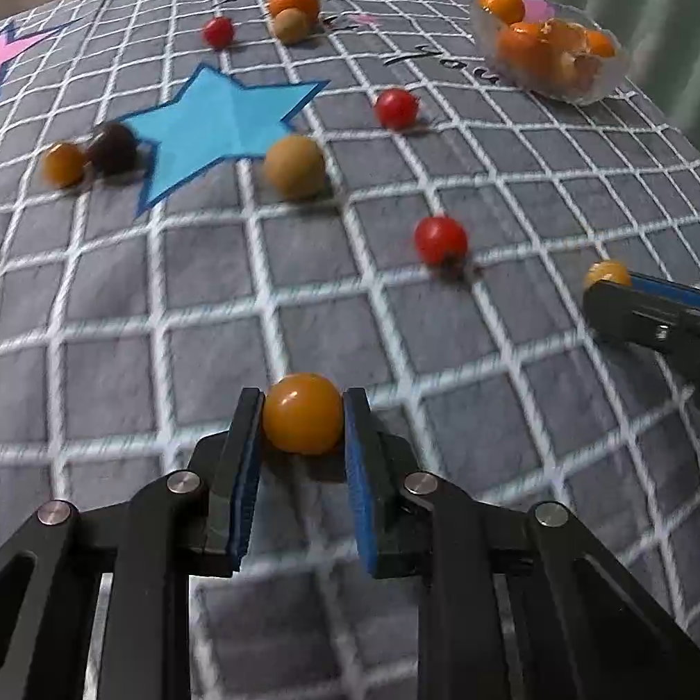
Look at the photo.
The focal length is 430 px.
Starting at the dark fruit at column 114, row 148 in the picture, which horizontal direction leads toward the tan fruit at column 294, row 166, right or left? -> right
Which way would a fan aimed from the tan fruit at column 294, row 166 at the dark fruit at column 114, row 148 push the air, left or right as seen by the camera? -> left
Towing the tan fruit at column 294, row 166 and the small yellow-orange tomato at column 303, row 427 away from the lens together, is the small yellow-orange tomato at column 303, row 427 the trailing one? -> yes
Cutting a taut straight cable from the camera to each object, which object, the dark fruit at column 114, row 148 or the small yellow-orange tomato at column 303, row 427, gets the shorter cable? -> the small yellow-orange tomato
